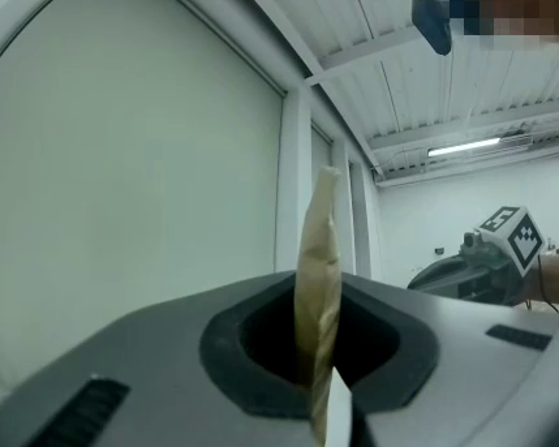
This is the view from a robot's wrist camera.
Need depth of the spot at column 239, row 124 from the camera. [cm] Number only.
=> 104.3
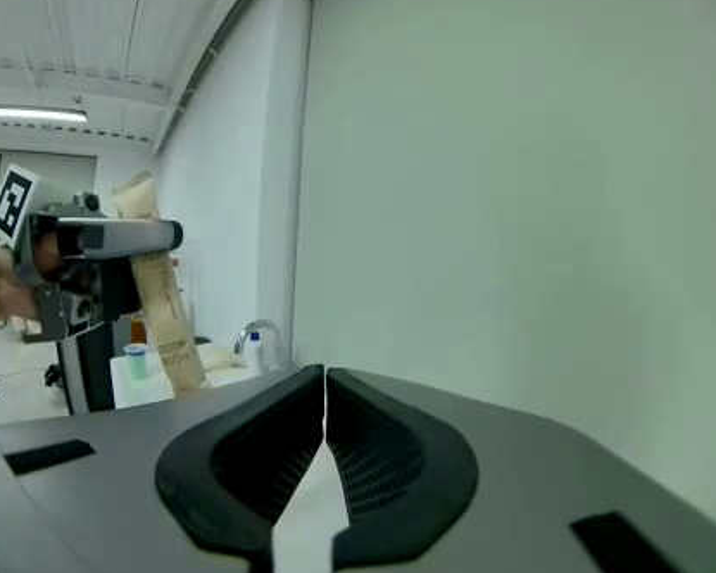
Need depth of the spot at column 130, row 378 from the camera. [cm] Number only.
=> 62.2
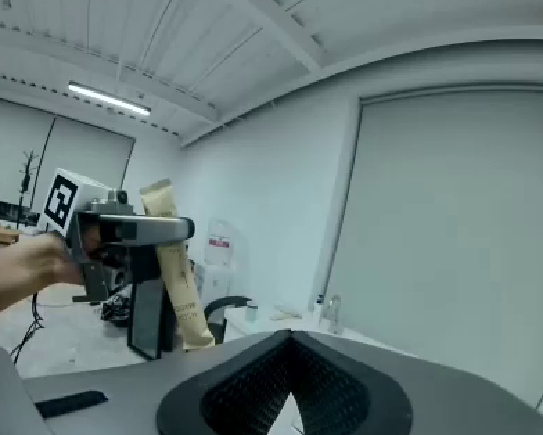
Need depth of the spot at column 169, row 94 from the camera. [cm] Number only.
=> 221.9
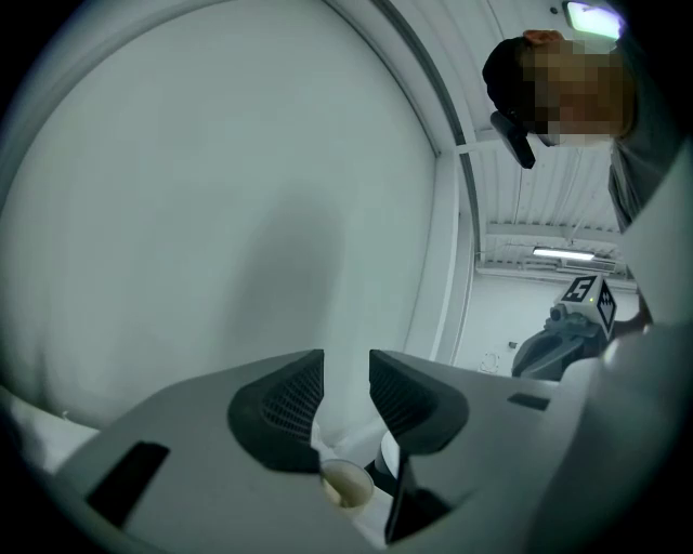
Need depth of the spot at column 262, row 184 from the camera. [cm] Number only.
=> 28.8
